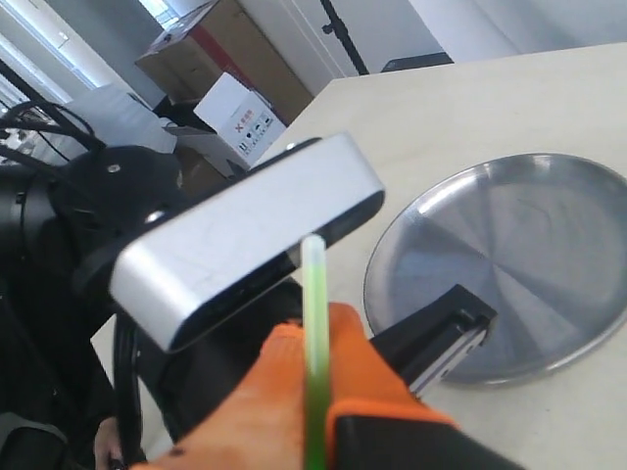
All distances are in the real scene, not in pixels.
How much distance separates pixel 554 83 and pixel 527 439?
1.392 feet

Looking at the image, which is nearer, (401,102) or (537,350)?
(537,350)

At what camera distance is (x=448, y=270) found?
1.518ft

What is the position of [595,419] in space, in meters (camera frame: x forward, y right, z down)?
(0.314, 0.183, 0.134)

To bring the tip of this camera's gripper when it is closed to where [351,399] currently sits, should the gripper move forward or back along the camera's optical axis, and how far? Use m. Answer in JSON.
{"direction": "back", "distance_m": 0.044}

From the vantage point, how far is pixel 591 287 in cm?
37.1

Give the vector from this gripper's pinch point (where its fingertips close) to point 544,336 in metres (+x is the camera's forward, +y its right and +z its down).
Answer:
(0.245, 0.172, 0.059)

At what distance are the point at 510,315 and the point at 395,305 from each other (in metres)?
0.110

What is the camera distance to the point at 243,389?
80mm

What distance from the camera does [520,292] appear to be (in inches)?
15.86

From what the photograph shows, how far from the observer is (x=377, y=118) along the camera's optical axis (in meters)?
0.784

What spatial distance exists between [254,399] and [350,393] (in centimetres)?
1.5

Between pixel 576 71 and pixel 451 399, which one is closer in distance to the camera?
pixel 451 399

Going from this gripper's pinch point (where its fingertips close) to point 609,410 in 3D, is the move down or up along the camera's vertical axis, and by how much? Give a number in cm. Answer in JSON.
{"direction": "down", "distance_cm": 9.4}

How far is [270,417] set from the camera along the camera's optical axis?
0.233 ft

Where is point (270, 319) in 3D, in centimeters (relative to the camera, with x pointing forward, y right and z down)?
(19.8, -1.7, 4.4)

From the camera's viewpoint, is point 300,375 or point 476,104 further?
point 476,104

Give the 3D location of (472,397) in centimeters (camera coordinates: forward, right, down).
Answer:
(37.2, 12.3, 14.1)

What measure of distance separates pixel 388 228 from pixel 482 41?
43.9 cm

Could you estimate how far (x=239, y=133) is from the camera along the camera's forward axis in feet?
6.153

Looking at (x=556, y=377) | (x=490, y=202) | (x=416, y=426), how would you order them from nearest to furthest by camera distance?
(x=416, y=426) → (x=556, y=377) → (x=490, y=202)

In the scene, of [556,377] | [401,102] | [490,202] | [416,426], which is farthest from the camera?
[401,102]

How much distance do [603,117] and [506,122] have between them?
0.354 feet

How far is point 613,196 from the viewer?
1.350 feet

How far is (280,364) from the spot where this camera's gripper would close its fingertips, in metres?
0.035

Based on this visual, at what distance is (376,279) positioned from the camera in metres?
0.506

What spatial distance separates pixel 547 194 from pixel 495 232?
0.059m
